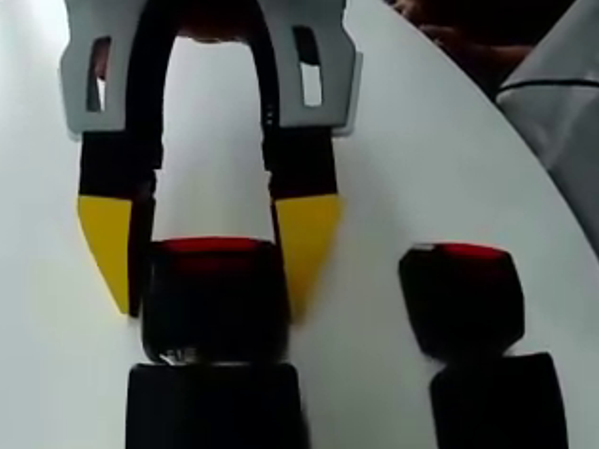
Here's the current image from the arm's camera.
Say the depth of the surface at [444, 202].
A: 12cm
B: 22cm
C: 3cm
D: 6cm
B
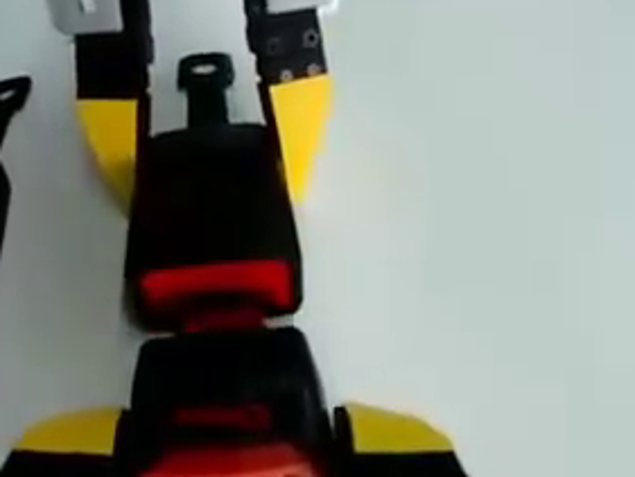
Say the depth of the surface at [514, 12].
A: 6cm
B: 31cm
C: 11cm
D: 18cm
B
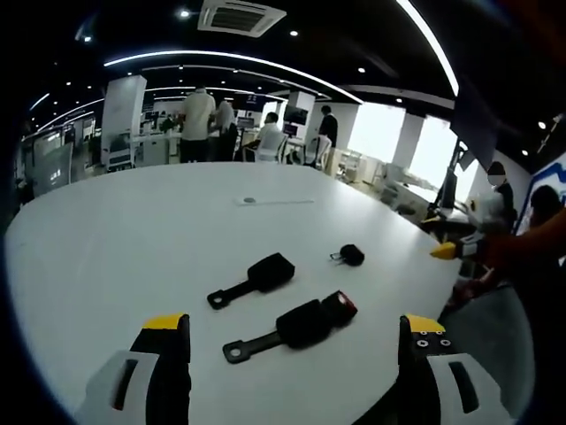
Say the depth of the surface at [370, 117].
A: 461cm
B: 974cm
C: 2059cm
A
